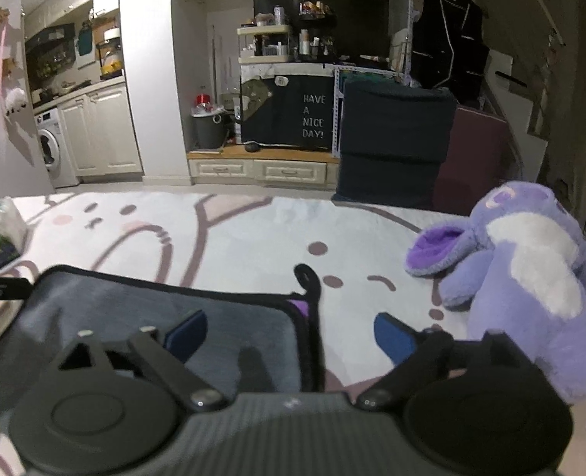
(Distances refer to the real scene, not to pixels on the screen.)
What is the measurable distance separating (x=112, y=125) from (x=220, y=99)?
0.895 meters

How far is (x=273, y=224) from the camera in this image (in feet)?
1.032

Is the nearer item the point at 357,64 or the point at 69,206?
the point at 69,206

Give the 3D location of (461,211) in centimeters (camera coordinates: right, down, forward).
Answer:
(106.7, -17.7, 159.0)

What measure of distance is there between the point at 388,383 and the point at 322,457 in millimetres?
29

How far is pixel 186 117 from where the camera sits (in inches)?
71.23

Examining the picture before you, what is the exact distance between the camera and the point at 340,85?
60.28 inches

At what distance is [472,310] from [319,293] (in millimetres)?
125

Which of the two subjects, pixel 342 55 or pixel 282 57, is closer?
pixel 282 57

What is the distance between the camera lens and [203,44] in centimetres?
174.6

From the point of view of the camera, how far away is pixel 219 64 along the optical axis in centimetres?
189.2

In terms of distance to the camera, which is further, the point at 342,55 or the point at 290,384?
the point at 342,55

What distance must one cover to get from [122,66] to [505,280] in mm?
2399

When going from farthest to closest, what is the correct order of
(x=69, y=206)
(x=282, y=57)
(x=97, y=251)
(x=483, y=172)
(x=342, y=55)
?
(x=342, y=55), (x=282, y=57), (x=483, y=172), (x=69, y=206), (x=97, y=251)

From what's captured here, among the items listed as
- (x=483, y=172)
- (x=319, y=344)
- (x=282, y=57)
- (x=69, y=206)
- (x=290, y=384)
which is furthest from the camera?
(x=282, y=57)

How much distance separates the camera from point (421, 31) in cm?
116.9

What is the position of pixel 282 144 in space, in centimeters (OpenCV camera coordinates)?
(-7.1, -63.2, 186.7)

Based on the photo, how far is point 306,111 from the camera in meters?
1.713

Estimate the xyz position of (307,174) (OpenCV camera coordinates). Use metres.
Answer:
(0.095, -0.421, 1.868)

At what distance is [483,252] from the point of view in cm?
21.2

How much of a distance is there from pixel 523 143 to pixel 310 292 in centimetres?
209.9

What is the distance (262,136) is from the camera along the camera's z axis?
1.861 meters

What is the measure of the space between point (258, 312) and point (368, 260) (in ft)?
0.390
